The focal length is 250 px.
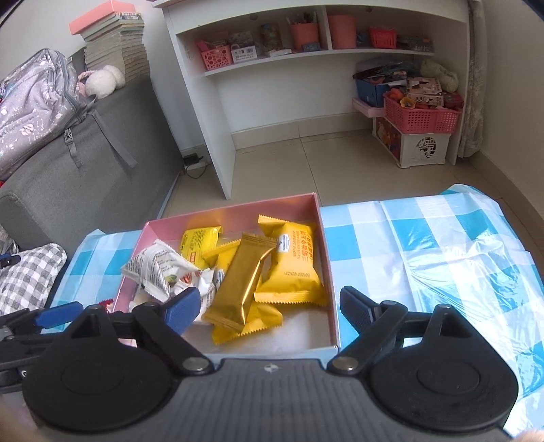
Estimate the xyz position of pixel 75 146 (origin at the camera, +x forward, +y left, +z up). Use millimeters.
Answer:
(463, 481, 211)

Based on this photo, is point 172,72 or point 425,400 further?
point 172,72

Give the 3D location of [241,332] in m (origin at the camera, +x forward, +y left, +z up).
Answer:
(0.210, 0.025, -0.089)

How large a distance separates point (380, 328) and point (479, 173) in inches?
44.95

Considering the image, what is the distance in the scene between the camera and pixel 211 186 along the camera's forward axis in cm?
104.1

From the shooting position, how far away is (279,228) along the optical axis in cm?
28.0

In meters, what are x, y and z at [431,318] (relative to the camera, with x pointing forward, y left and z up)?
(0.072, -0.057, -0.031)

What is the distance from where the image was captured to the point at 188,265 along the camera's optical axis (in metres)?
0.274

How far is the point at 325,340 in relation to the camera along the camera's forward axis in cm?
22.8

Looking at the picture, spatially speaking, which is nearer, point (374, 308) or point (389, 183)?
point (374, 308)

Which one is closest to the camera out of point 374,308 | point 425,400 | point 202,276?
point 425,400

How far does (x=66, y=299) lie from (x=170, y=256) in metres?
0.271

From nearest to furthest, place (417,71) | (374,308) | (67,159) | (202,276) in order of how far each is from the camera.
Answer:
1. (374,308)
2. (202,276)
3. (67,159)
4. (417,71)

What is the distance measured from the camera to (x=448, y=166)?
2.816 feet

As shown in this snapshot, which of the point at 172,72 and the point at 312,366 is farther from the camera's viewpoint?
the point at 172,72

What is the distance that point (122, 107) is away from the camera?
26.13 inches

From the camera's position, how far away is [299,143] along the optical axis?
3.808 feet

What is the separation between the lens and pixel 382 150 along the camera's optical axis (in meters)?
1.017

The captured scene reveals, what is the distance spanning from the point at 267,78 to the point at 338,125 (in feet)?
1.381

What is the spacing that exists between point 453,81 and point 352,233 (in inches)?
33.39

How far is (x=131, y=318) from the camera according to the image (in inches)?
3.09

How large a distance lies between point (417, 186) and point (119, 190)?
3.325ft

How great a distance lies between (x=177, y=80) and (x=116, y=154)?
51.5cm
